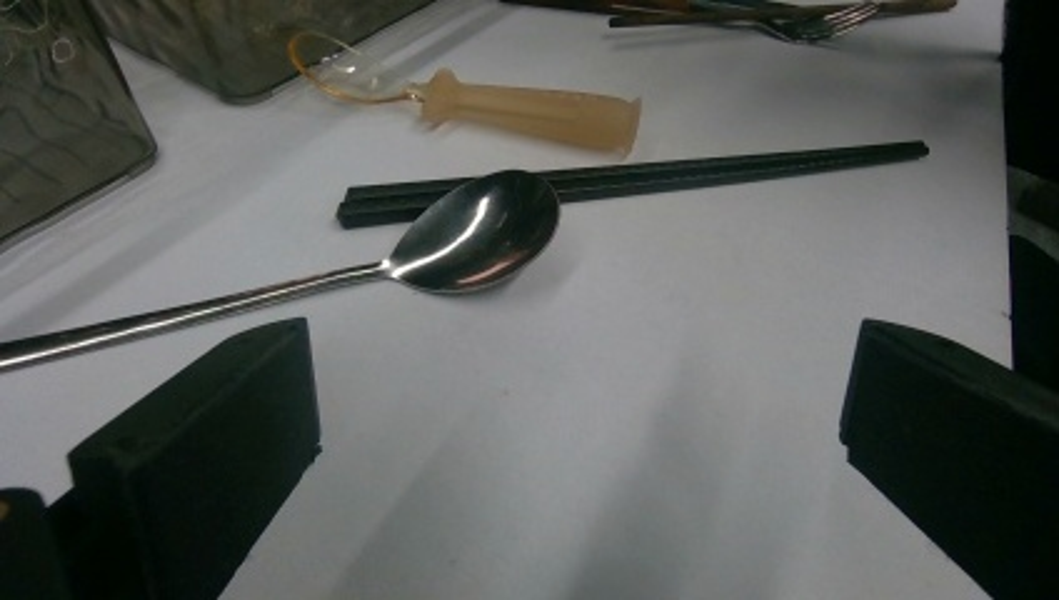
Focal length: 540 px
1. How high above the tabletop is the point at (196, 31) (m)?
0.025 m
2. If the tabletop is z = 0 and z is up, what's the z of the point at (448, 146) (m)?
0.000 m
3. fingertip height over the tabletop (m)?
0.033 m
